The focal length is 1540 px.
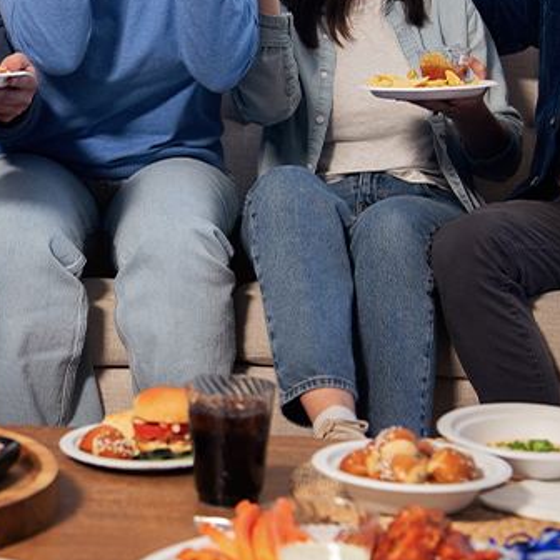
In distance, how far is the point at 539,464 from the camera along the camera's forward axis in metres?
1.56

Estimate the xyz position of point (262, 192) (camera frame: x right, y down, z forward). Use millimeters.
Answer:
(-30, -149, 2621)

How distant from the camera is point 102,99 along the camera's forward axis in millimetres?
2678

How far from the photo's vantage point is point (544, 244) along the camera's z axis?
8.46ft

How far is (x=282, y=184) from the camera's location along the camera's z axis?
8.56 ft

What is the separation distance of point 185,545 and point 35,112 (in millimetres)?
1430

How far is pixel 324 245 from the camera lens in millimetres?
2535

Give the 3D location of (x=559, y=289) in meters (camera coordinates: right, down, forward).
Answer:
(0.47, 0.02, 2.61)

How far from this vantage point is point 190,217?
8.26 feet

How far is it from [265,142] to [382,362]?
57cm

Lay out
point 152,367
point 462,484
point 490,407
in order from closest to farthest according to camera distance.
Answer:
1. point 462,484
2. point 490,407
3. point 152,367

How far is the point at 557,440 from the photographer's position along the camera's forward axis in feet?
5.41

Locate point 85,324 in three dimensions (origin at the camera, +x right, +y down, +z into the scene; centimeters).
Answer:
(-31, 7, 251)

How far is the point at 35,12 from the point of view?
8.32 ft

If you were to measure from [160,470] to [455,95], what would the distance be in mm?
1094

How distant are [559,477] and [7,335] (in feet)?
3.74

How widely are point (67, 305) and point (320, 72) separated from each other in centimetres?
70

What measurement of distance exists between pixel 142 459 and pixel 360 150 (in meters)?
1.30

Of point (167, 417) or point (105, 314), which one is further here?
point (105, 314)

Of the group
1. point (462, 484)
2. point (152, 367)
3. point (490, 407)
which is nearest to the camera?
point (462, 484)

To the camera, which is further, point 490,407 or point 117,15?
point 117,15

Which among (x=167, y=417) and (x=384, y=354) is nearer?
(x=167, y=417)

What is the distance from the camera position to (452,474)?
1.44 meters
